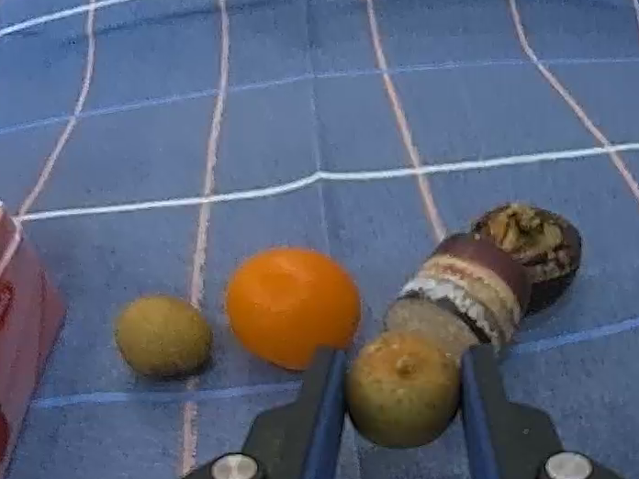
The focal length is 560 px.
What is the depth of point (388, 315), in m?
0.15
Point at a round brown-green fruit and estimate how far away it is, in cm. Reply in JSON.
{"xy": [165, 337], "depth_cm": 14.5}
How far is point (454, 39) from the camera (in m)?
0.32
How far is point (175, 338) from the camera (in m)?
0.15
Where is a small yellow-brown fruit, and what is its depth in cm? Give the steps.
Pixel: (399, 378)
Edges: (402, 331), (402, 447)
Size in the image = 447 - 331 = 116 px
Physical size ≈ 2.4 cm
Depth = focal length * physical size / size in the image = 560 * 2.4 / 116 = 11.6 cm
